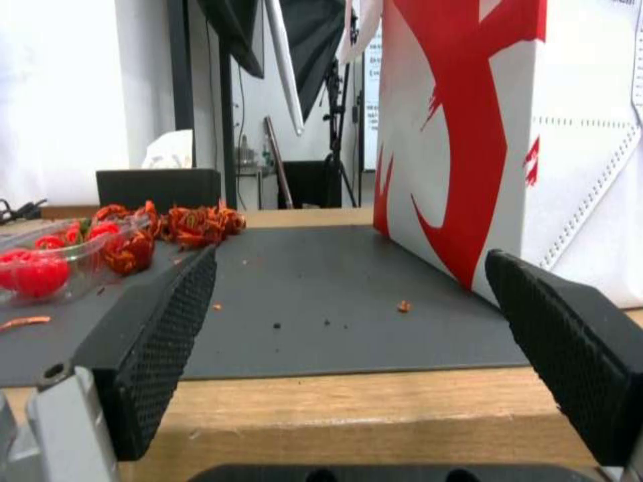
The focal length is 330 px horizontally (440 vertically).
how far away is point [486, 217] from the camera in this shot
Roughly 232 millimetres
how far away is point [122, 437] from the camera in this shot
Roughly 70 millimetres
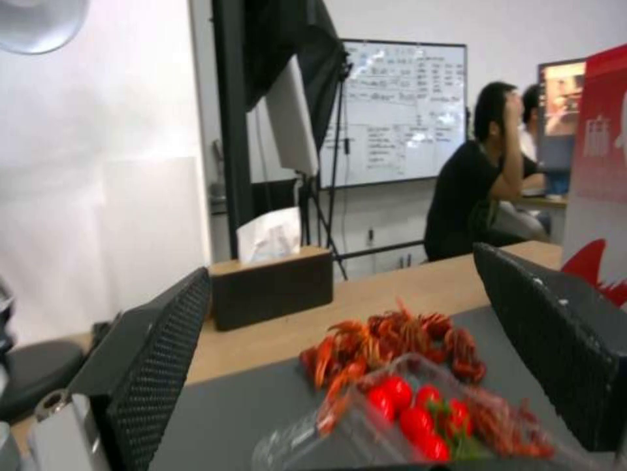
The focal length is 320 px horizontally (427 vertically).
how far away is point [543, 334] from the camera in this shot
Roughly 86 millimetres
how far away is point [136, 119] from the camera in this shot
Roughly 565 millimetres
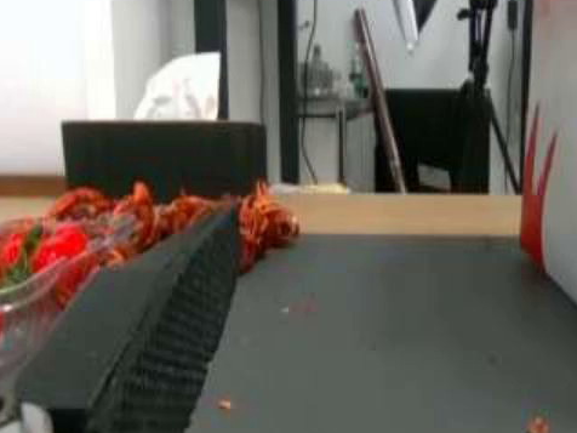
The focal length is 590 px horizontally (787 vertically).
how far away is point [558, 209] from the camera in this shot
Roughly 353 millimetres
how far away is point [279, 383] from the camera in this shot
Roughly 287 millimetres
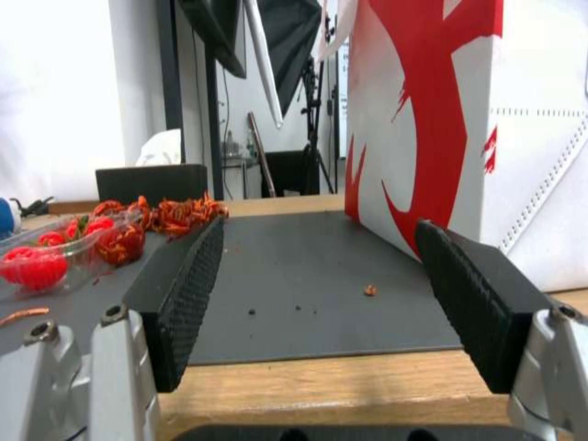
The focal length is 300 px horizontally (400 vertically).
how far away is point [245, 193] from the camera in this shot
Roughly 1960 millimetres
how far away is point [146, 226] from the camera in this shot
Roughly 450 millimetres
